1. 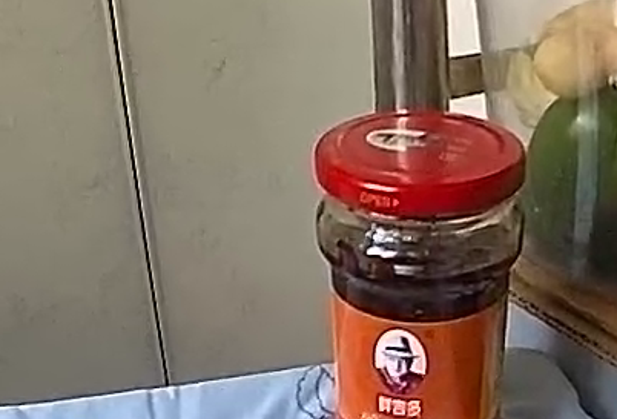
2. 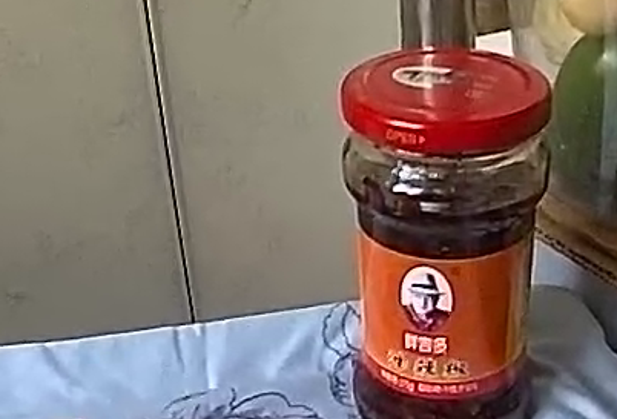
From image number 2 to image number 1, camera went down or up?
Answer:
up
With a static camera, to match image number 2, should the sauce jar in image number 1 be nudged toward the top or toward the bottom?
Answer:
toward the top
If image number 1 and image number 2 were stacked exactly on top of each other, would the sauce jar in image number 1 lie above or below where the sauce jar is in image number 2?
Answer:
below
